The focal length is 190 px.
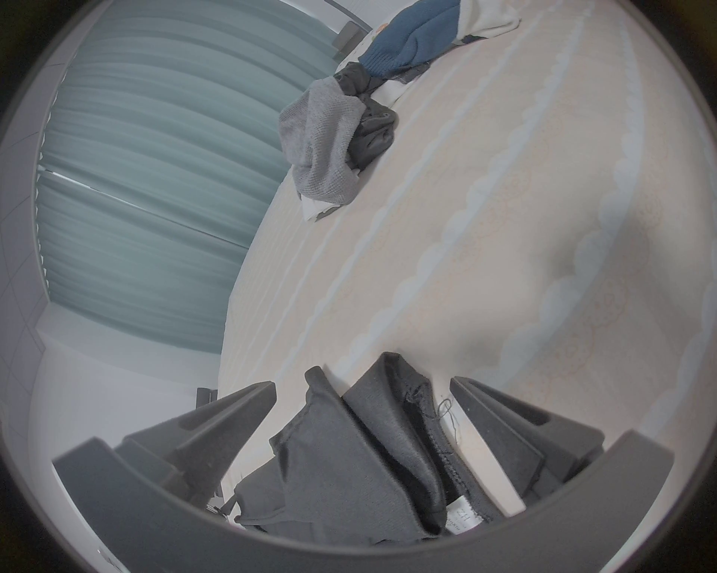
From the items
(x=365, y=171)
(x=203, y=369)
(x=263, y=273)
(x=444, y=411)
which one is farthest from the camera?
(x=203, y=369)

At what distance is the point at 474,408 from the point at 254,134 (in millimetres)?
1618

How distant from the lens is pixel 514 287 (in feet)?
0.273

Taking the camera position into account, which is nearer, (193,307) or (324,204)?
(324,204)

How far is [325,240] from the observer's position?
0.259 m

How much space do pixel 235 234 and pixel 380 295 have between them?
1654mm

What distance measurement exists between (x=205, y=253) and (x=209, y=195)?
1.692 feet

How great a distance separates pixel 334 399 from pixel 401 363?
0.072 meters

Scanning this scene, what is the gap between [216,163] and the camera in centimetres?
101.6

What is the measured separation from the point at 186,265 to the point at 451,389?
2.057 meters

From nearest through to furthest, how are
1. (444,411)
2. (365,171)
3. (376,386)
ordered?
(444,411)
(376,386)
(365,171)

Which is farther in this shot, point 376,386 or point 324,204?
point 324,204

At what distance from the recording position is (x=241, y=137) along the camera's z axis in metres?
0.980

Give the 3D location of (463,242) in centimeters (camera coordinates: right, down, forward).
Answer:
(6.7, -2.8, 11.2)

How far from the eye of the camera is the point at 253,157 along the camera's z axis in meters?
1.092

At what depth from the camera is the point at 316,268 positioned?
25.6 centimetres

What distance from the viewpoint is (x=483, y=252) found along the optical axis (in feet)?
0.332

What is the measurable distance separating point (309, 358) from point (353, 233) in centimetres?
14.9

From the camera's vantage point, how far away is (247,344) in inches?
18.66

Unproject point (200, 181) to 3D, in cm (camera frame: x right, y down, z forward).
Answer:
(-113.5, -75.7, 104.1)

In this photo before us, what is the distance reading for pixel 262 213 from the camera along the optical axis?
53.41 inches

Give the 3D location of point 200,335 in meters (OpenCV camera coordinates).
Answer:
(-1.948, 0.608, 1.941)
